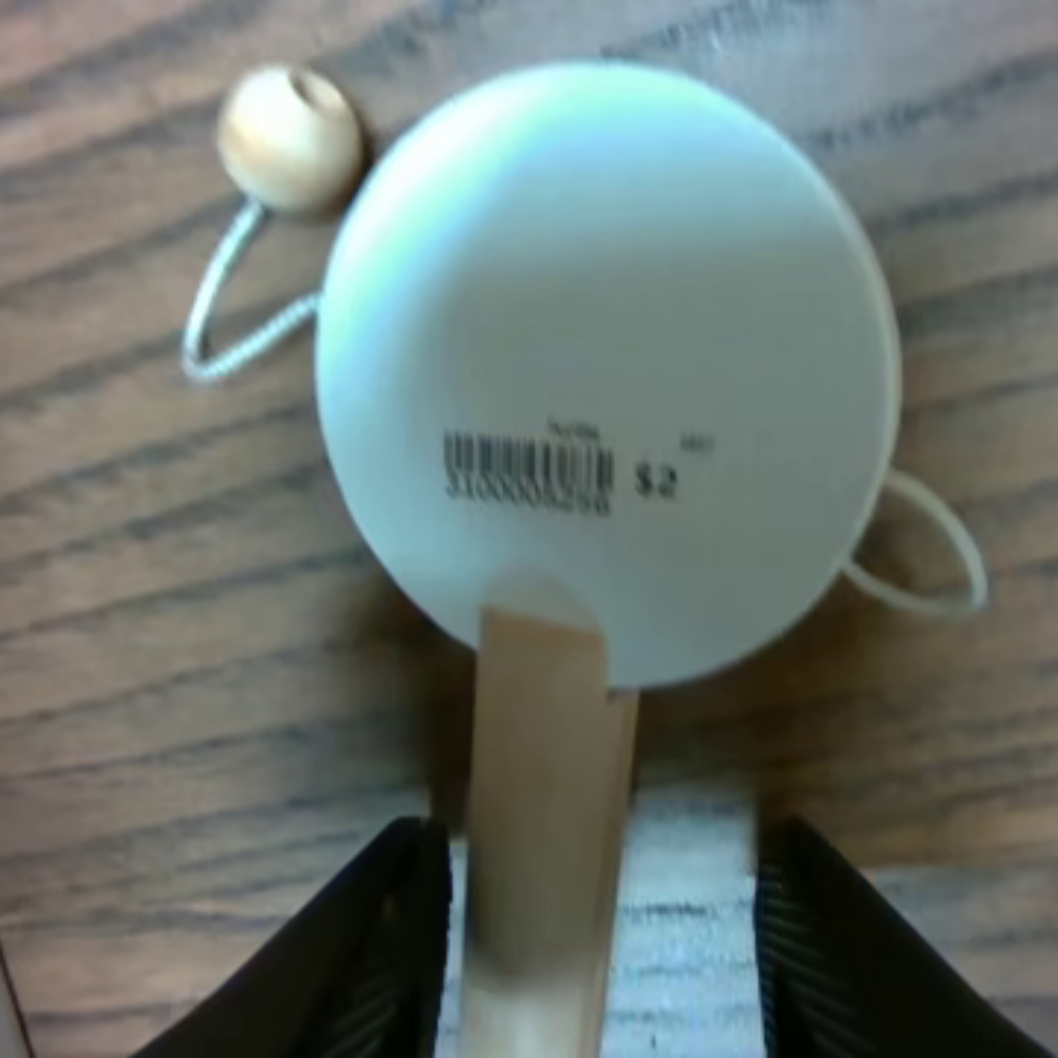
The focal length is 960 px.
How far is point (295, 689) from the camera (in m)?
0.10
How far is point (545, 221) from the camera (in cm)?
7.4
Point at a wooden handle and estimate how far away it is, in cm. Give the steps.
Position in the image: (551, 759)
Opposite edges: (469, 832), (621, 843)
Span in pixels = sqrt((621 - 469)^2 + (843 - 832)^2) = 152 px
Real span ≈ 1.4 cm
Depth = focal length * real span / span in pixels = 960 * 1.4 / 152 = 8.8 cm
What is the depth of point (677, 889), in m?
0.10
